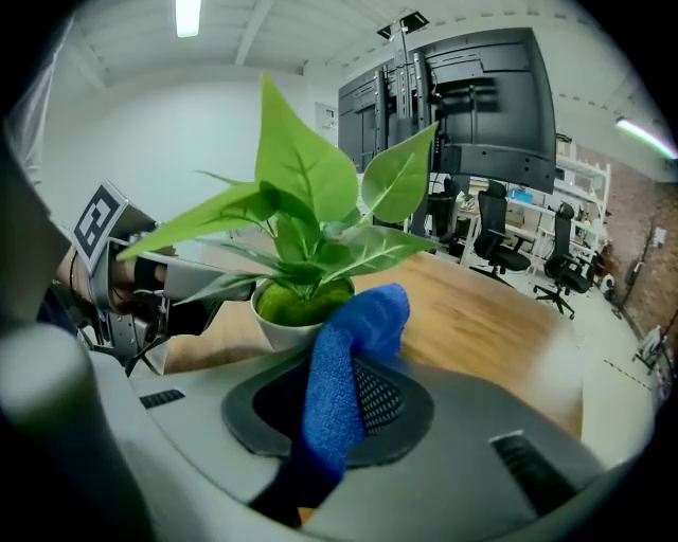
<question>Could you work out the distance between the spot at pixel (480, 247) and the spot at pixel (336, 125)? In inches, please. Answer in JSON.</question>
<answer>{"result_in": 96}</answer>
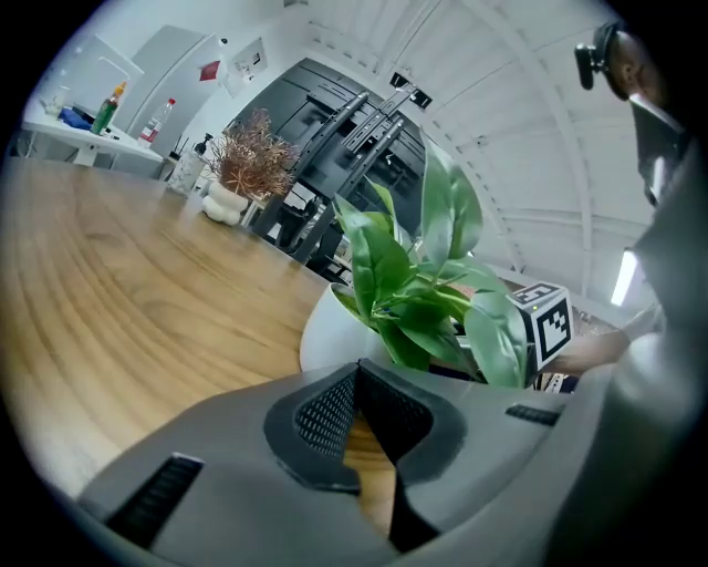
<question>Could you work out the distance between the spot at pixel (295, 227) and the spot at pixel (344, 321)? In inches, please. Answer in JSON.</question>
<answer>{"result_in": 70}</answer>
